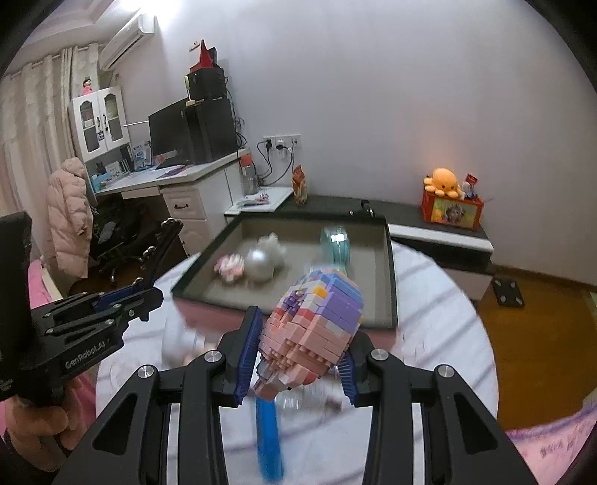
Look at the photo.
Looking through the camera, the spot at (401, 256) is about 0.370 metres away.
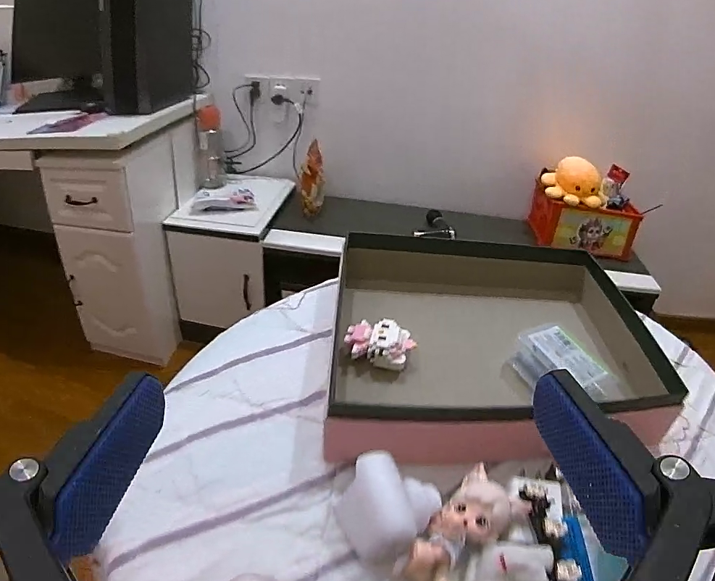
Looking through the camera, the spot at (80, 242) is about 1.064 metres away.
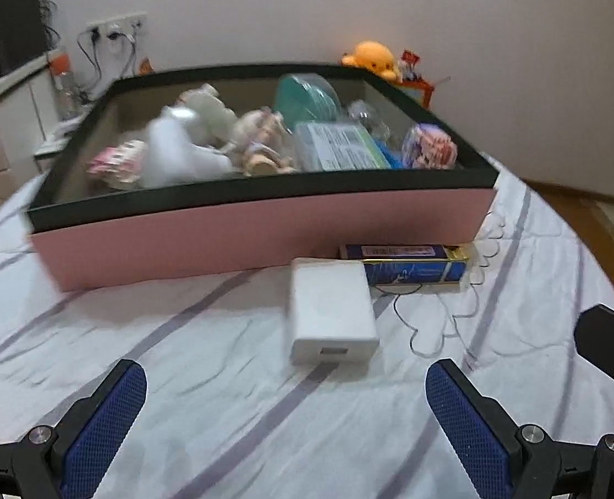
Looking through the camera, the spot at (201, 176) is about 0.191 metres away.
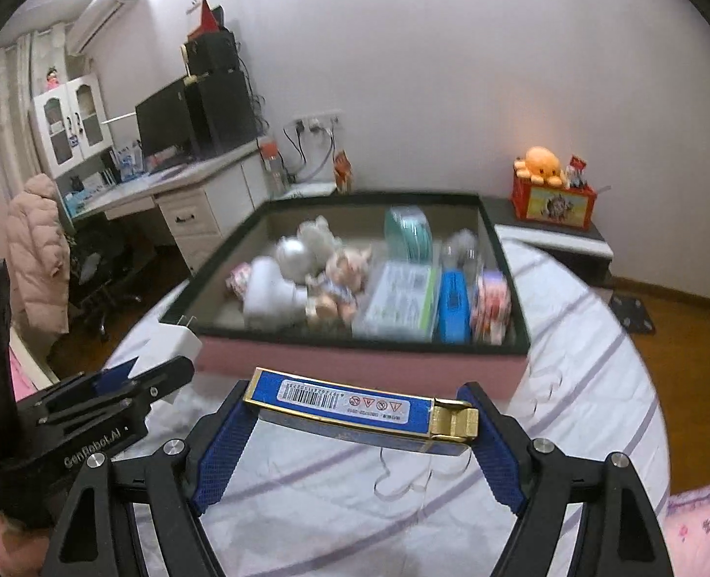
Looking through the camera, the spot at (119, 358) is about 0.265 metres away.
